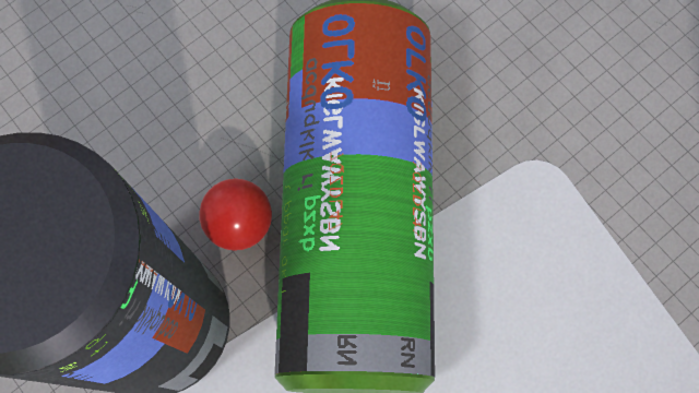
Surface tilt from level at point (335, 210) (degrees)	14
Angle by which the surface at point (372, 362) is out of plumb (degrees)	78
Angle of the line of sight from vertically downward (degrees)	16
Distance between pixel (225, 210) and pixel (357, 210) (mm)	54
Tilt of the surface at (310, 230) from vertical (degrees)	56
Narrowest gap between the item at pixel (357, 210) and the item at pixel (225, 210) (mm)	7
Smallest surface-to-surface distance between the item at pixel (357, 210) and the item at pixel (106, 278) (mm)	20
